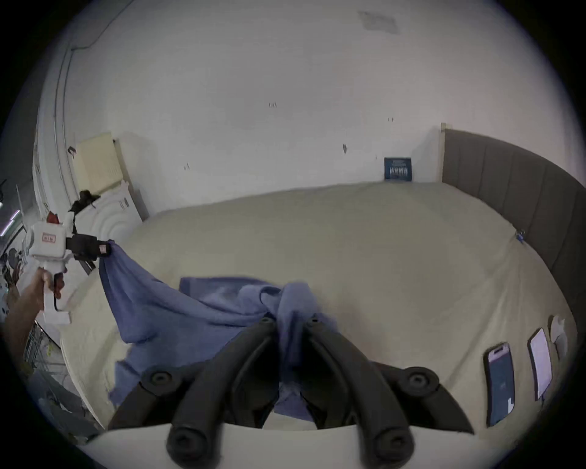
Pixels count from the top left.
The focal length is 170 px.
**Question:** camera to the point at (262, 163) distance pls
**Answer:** 90.3 cm, roughly.

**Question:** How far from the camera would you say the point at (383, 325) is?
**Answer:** Depth: 23.5 cm.

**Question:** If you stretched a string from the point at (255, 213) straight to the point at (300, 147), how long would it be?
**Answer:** Approximately 44.2 cm.

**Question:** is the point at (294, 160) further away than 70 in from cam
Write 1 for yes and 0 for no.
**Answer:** 0

